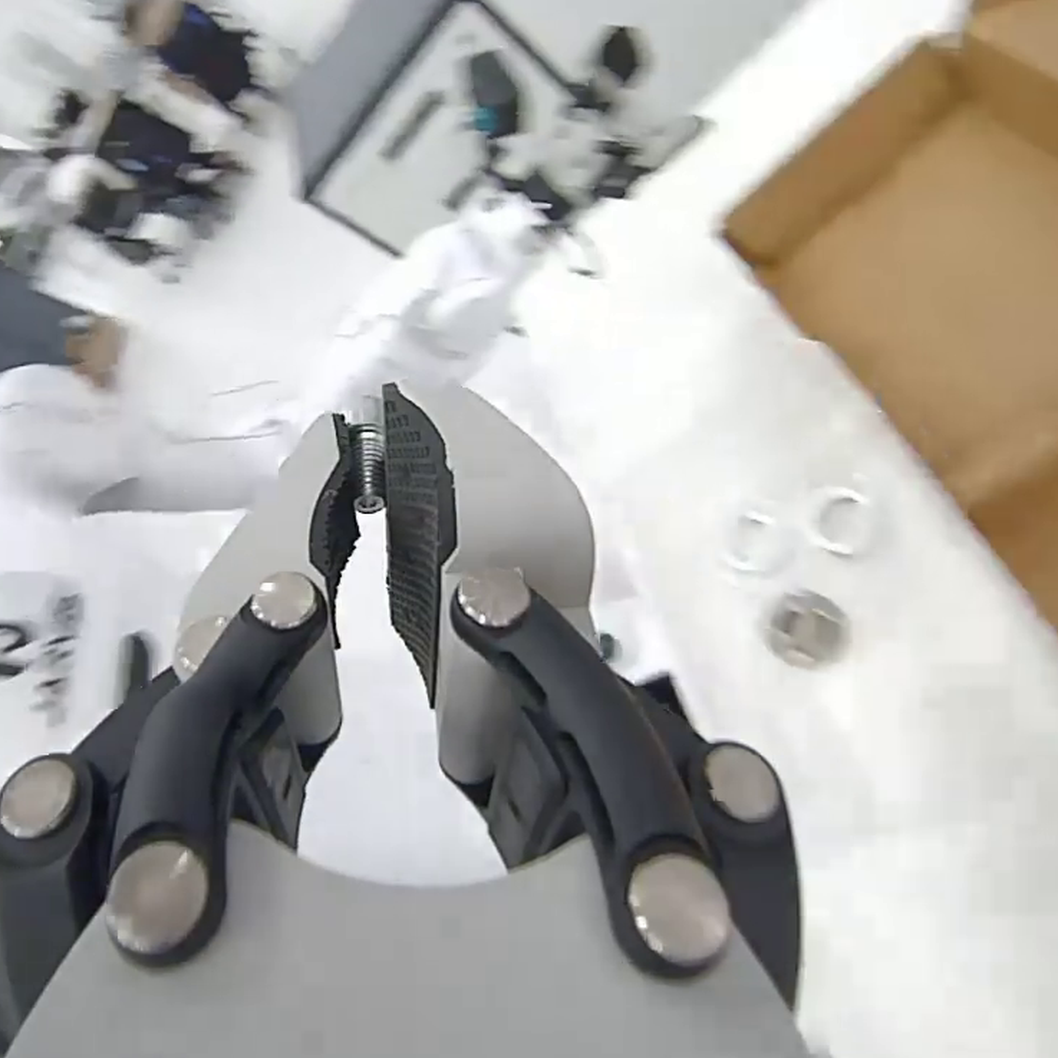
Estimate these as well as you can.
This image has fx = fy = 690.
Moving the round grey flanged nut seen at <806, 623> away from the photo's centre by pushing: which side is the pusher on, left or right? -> Left
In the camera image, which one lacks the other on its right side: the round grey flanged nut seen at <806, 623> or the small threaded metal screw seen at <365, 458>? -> The round grey flanged nut
